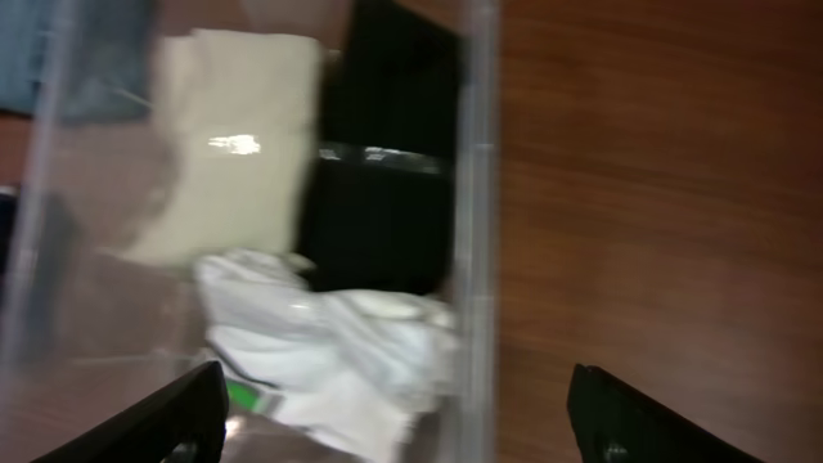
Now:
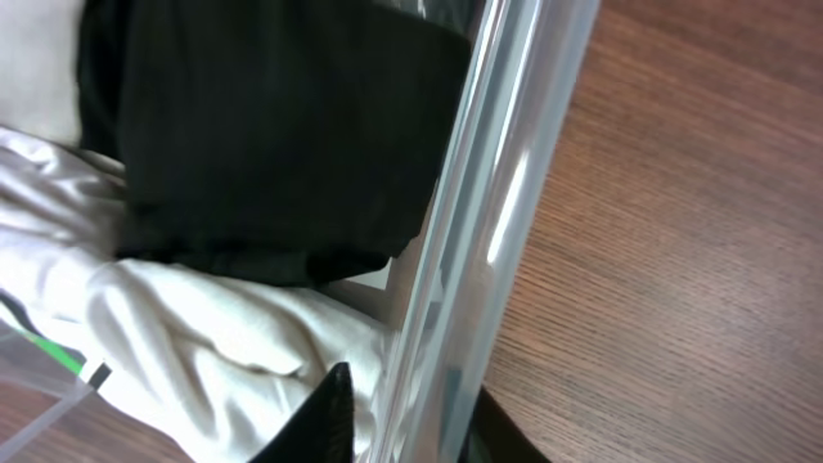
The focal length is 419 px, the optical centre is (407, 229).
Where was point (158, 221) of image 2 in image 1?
[341, 280]
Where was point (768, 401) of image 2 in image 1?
[683, 341]
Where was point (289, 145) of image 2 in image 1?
[396, 236]
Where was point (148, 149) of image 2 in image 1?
[333, 248]
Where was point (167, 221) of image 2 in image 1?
[346, 279]
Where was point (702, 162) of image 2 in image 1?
[593, 217]
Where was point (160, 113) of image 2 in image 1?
[337, 232]
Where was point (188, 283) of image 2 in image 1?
[370, 295]
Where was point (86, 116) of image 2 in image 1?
[296, 242]
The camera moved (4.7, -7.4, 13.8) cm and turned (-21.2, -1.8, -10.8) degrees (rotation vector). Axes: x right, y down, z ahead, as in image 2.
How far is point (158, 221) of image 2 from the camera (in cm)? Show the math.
Same point in image 1: (341, 280)
Lens distortion: small
Corrected for the turn = (341, 280) rotated by (21.2, 1.8, 10.8) degrees = (359, 111)
Parallax in x = 359 - 158 = 201 px
Pixels from centre = 359 - 407 = -48 px
Depth = (focal length × move right - pixels from centre × move ahead) / parallax = (419 × 4.7 - (-48) × 13.8) / 201 = (1969.3 - (-662.4)) / 201 = 2631.7 / 201 = 13.1 cm
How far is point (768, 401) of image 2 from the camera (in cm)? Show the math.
Same point in image 1: (683, 341)
Lens distortion: small
Corrected for the turn = (683, 341) rotated by (21.2, 1.8, 10.8) degrees = (677, 234)
Parallax in y = 234 - 401 = -167 px
Pixels from centre = 234 - 229 = 5 px
Depth = (focal length × move down - pixels from centre × move ahead) / parallax = (419 × (-7.4) - 5 × 13.8) / (-167) = (-3100.6 - 69) / (-167) = -3169.6 / (-167) = 19.0 cm
